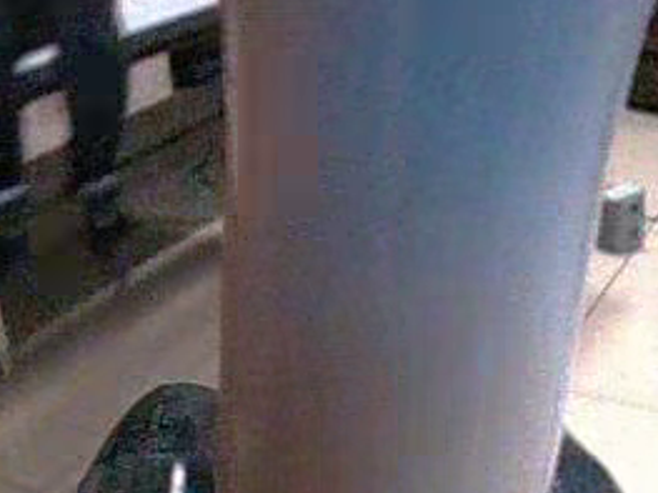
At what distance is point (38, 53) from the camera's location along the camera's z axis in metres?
0.646

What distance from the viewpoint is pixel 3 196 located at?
629 millimetres

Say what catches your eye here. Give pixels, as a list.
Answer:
- pale broom handle [439, 236]

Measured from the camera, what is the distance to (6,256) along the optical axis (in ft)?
2.150

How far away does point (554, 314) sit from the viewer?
5.7 centimetres
